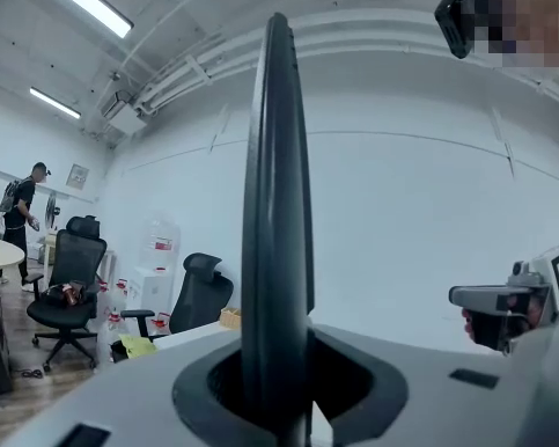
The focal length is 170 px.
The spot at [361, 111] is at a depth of 107.5 cm.
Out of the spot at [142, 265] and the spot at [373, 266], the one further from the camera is the spot at [142, 265].
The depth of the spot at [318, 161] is 111.2 cm.
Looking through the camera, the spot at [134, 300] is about 116.2 cm away.
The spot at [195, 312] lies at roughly 105.9 cm from the camera.
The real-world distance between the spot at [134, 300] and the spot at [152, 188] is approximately 141.4 cm.
